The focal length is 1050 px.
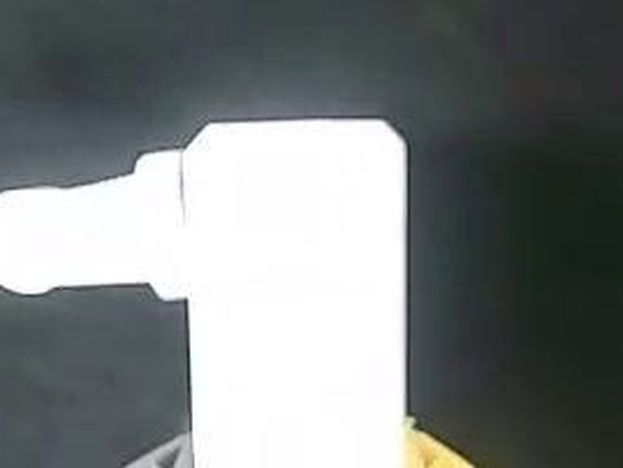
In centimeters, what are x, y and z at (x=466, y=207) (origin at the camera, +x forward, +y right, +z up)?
(14.4, 2.1, 0.4)

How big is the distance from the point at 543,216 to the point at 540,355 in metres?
0.02

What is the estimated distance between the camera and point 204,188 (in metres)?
0.11

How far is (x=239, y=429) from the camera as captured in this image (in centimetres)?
11.0

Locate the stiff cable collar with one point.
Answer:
(1, 246)

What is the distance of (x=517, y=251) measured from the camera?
143 millimetres

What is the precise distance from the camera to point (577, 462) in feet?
0.46

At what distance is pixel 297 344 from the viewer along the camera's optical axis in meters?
0.11

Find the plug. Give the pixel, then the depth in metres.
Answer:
(297, 295), 0.109 metres

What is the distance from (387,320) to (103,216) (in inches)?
1.29

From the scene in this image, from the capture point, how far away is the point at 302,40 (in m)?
0.15

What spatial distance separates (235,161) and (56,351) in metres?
0.06

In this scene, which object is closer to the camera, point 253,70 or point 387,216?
point 387,216

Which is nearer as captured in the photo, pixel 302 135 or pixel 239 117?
pixel 302 135

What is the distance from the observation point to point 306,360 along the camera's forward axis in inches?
4.29

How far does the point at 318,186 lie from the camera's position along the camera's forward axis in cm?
10.8

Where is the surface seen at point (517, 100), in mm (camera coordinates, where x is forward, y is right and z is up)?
(144, 28, 18)

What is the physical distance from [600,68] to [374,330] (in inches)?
2.24
